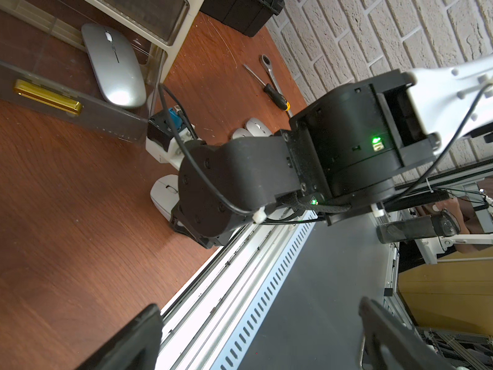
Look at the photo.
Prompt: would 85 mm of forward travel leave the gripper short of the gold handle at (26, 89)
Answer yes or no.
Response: Yes

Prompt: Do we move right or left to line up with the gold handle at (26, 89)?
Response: Left

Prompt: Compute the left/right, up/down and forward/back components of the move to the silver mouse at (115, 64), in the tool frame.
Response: 191 mm to the left / 102 mm up / 244 mm forward

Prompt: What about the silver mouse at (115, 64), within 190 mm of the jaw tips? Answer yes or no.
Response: No

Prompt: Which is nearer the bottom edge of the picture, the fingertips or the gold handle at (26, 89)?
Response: The fingertips

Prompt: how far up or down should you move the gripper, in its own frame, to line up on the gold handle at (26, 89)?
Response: 79 mm up

